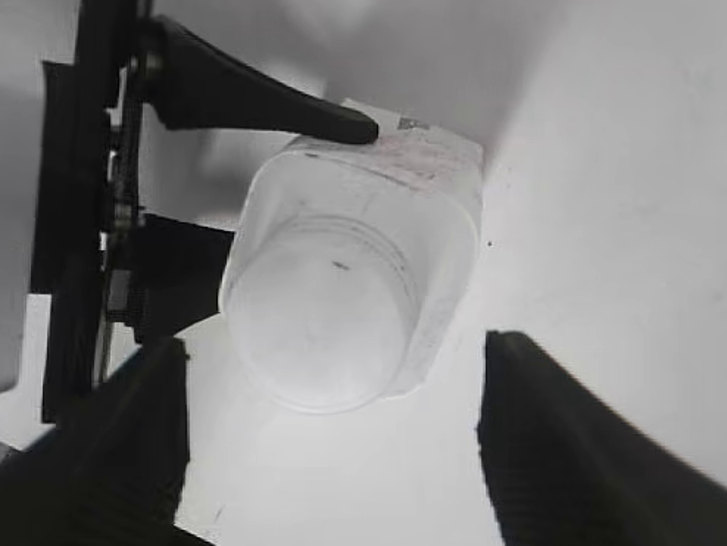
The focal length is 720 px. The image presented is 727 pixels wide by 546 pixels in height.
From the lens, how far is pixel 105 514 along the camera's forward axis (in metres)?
0.084

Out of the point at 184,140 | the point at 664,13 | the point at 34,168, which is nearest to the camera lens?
the point at 34,168

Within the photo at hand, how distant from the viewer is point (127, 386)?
0.321ft

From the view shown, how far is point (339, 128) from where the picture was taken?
0.664ft

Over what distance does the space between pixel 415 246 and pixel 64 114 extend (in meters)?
0.095

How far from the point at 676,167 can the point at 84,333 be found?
0.196 meters

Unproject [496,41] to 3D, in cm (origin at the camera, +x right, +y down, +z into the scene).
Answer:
(4.4, -7.7, 24.0)

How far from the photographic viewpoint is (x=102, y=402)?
9.4cm

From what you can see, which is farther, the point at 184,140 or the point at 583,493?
the point at 184,140

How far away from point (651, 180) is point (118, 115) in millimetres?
174

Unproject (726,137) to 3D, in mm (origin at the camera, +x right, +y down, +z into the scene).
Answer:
(119, -45, 241)

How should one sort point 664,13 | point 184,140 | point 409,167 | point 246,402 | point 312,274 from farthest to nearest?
point 246,402
point 184,140
point 664,13
point 409,167
point 312,274

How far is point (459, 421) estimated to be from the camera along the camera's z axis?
0.288 m

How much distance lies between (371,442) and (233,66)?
0.168 meters

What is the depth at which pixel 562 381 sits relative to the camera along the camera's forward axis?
3.96 inches

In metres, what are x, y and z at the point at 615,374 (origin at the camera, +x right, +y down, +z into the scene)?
(0.093, 0.037, 0.273)

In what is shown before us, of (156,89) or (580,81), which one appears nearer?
(156,89)

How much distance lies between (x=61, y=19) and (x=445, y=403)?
20.2 centimetres

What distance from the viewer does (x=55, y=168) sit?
0.172 metres

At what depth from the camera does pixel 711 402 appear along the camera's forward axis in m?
0.272

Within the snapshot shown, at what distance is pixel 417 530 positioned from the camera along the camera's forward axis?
1.007ft

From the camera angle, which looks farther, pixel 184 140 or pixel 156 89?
pixel 184 140

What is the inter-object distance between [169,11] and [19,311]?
0.158m
